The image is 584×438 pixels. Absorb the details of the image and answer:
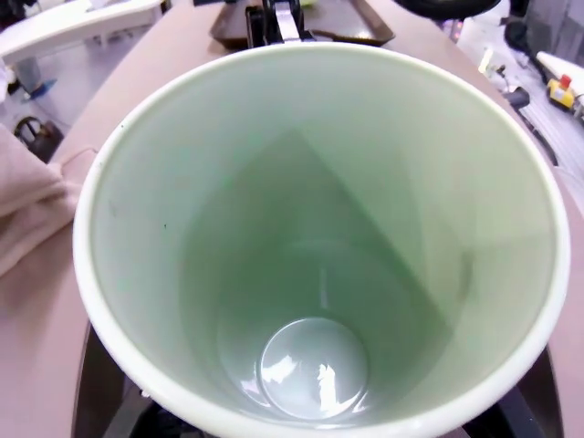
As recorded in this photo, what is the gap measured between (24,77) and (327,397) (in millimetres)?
3685

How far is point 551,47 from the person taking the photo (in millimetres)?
1971

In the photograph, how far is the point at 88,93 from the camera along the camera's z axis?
2162mm

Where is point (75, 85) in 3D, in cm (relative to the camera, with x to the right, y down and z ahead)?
(-188.7, -120.7, 228.0)

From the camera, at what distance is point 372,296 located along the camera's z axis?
153mm

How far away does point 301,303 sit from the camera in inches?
6.55

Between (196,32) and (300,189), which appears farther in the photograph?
(196,32)

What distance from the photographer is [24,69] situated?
219.2 cm

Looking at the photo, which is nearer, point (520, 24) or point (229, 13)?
point (229, 13)

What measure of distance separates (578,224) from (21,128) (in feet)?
7.189

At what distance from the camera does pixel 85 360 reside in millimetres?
153

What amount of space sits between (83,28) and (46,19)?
495 millimetres

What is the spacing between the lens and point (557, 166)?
527mm

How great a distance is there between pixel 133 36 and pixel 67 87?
1.041m

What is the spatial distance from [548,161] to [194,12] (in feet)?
2.405

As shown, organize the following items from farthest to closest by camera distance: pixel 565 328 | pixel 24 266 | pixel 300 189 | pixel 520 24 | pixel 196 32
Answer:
pixel 520 24 → pixel 196 32 → pixel 24 266 → pixel 565 328 → pixel 300 189

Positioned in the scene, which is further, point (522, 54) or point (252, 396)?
point (522, 54)

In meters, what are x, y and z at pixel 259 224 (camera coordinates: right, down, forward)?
(-0.014, 0.000, 0.140)

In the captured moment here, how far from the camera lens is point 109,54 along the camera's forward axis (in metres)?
2.613

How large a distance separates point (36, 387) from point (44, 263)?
0.107 meters

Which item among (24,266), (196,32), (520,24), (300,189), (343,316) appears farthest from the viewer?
(520,24)

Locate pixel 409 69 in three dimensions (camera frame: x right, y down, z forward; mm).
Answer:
(40, -53, 100)

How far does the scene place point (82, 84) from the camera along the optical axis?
7.443ft
